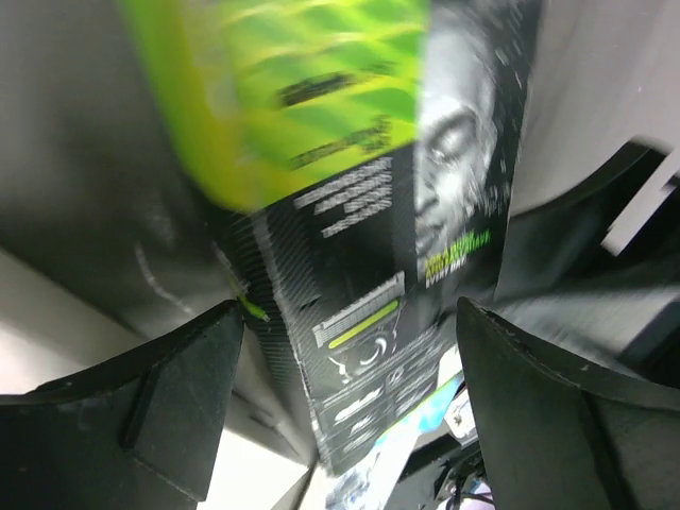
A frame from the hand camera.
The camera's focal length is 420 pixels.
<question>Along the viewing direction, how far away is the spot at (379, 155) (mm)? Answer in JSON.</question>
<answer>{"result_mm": 100}</answer>
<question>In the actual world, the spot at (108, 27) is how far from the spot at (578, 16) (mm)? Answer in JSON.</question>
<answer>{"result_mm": 221}</answer>
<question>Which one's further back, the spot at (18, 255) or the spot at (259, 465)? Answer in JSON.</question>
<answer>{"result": "spot at (259, 465)"}</answer>
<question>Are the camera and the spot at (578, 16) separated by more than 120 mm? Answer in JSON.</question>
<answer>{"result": true}</answer>
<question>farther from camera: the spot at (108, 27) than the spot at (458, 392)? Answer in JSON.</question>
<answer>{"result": false}</answer>
